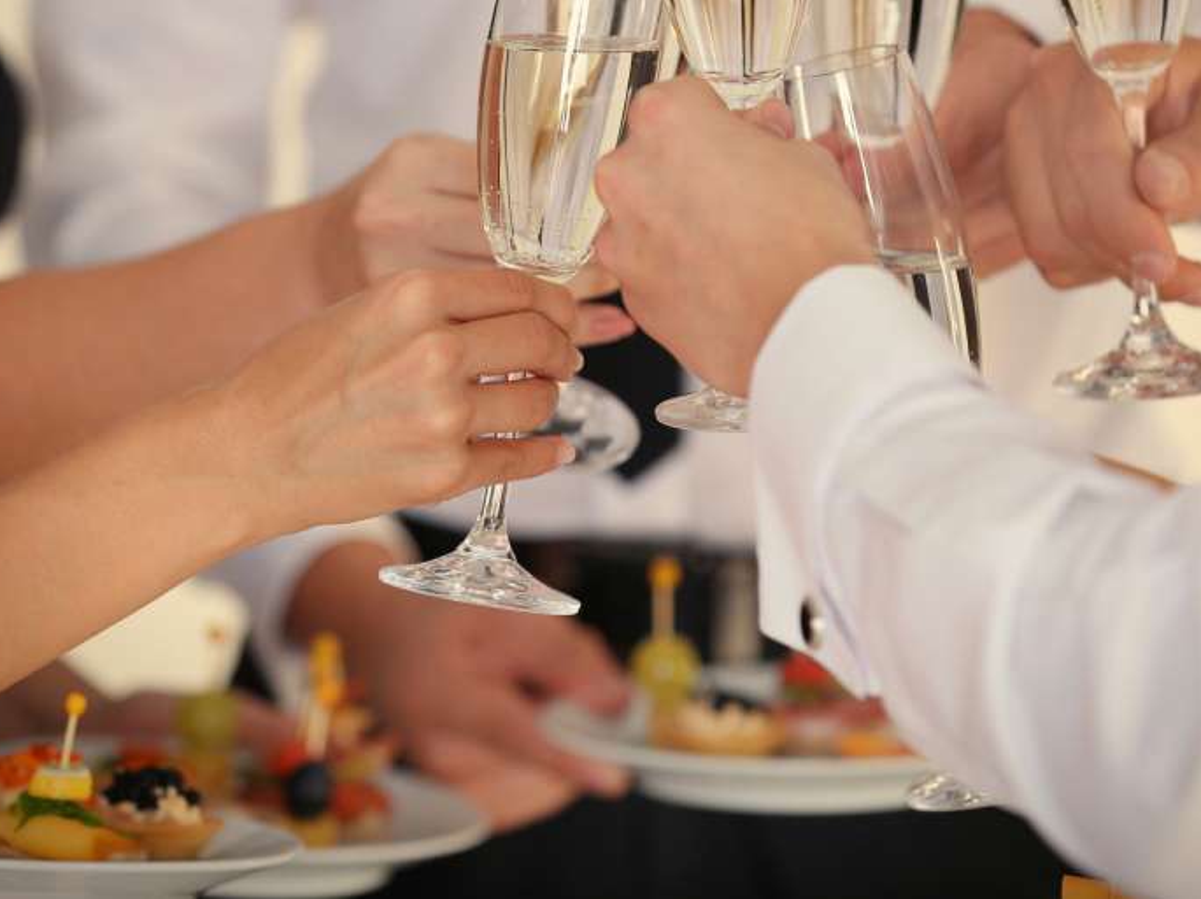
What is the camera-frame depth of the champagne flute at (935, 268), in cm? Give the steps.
Opposite edges: (848, 51), (978, 805)
True size across the view ≈ 22.8 cm
Apparent size = √((978 − 848)² + (805 − 51)²) = 765 px
Focal length ≈ 3920 px
Depth = focal length × true size ÷ apparent size = 3920 × 22.8 ÷ 765 = 116.8 cm
